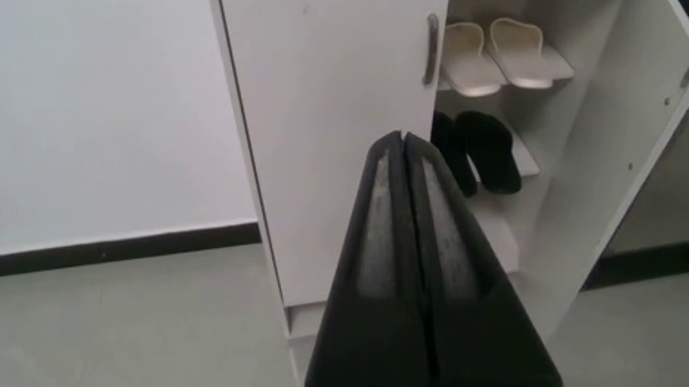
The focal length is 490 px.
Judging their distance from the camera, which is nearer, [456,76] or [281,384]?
[456,76]

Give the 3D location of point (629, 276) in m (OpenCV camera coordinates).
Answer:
(0.709, 0.208, 1.178)

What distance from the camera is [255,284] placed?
117.8 centimetres

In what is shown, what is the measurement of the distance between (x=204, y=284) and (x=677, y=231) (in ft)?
3.598

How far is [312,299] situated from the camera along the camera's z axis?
3.143 feet

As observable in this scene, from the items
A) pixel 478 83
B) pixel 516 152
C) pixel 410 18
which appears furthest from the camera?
pixel 516 152

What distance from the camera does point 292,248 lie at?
2.721 ft

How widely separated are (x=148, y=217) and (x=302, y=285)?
446mm

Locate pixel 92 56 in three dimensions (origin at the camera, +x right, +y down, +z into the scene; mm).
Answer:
(-435, -237, 834)

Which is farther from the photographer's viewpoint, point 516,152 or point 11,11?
point 516,152

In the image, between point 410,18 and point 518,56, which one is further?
point 518,56

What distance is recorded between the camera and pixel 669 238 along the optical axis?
1063 mm

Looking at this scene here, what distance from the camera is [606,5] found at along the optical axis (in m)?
0.635

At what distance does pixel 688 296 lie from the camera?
1.170 meters

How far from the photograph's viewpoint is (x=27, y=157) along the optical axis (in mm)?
963

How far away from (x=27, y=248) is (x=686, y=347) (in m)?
1.543

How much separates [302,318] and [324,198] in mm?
438

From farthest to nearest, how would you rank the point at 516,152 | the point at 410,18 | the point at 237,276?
1. the point at 237,276
2. the point at 516,152
3. the point at 410,18

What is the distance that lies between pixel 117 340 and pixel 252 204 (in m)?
0.416

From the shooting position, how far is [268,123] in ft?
2.035

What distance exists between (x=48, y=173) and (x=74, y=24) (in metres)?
0.356

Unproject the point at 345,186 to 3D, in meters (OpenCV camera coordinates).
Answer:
(0.001, -0.011, 0.738)

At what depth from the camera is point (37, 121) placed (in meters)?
0.909
